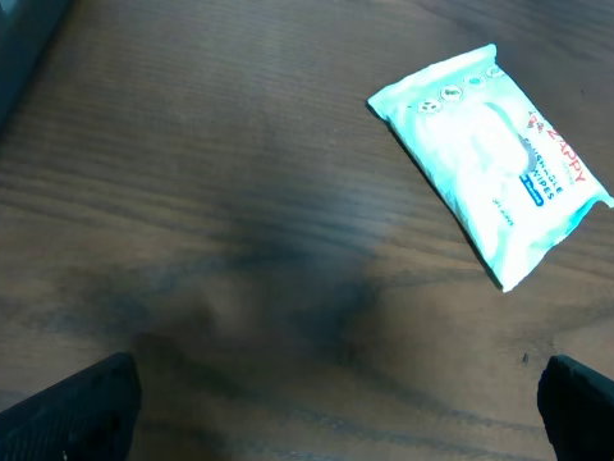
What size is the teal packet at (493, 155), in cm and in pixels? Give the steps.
True span: about 12.1 cm
Opposite edges: (429, 66), (557, 242)
Apparent span = sqrt((557 - 429)^2 + (242 - 66)^2) = 218 px
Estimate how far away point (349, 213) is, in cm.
21.5
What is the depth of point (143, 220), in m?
0.19
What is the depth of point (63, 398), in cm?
7.1
